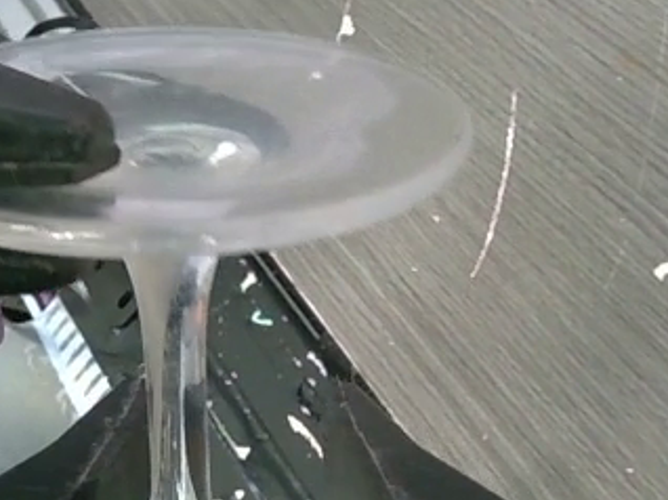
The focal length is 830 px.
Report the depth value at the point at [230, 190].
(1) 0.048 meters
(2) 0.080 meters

2

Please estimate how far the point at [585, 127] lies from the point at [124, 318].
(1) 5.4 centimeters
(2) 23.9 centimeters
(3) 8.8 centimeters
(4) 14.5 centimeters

2

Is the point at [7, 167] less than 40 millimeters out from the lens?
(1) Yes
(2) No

2

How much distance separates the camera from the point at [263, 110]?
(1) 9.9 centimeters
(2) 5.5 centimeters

1

